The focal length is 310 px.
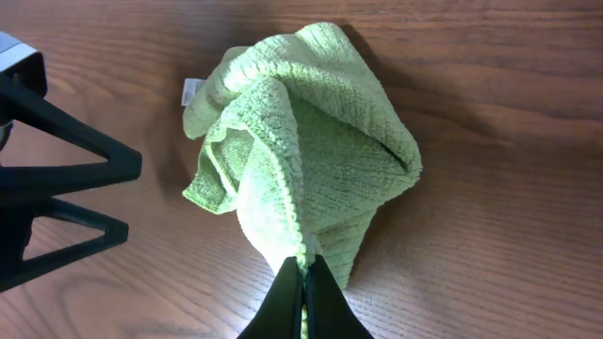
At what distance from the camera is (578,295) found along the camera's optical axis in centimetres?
16.0

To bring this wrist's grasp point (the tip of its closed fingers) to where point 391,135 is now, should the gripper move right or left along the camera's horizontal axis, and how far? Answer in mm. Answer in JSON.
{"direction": "right", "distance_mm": 53}

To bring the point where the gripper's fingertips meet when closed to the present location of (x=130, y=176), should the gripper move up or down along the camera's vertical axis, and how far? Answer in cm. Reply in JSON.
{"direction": "up", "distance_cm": 3.1}

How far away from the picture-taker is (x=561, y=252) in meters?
0.166

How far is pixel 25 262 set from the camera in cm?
18.9

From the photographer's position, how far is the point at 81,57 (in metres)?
0.376

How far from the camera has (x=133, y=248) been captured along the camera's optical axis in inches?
11.45

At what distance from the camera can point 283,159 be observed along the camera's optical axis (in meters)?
0.107

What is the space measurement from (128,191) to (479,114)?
1.024ft

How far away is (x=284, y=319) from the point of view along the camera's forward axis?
61 mm

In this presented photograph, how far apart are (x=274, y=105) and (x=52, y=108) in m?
0.106

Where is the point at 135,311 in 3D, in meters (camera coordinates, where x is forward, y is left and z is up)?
(0.277, 0.149, -0.131)

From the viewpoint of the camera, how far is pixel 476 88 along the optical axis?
0.196m

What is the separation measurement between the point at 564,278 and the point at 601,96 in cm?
10.3

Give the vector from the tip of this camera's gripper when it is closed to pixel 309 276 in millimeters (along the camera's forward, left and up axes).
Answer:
(-15, -3, 6)

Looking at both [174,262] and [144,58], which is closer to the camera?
[174,262]

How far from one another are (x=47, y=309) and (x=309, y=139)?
352 mm

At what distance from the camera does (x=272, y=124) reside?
0.121 meters

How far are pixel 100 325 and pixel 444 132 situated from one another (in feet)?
1.142

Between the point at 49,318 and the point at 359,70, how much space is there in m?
0.397

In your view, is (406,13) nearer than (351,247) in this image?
No

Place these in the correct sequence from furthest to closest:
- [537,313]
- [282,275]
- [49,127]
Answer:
1. [537,313]
2. [49,127]
3. [282,275]

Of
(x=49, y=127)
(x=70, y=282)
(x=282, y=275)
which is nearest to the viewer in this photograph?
(x=282, y=275)

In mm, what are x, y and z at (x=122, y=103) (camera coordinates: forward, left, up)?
(331, 193, 71)

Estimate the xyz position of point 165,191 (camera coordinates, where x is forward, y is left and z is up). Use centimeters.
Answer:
(28.6, 12.5, -2.2)

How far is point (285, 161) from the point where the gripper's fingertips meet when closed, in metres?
0.040
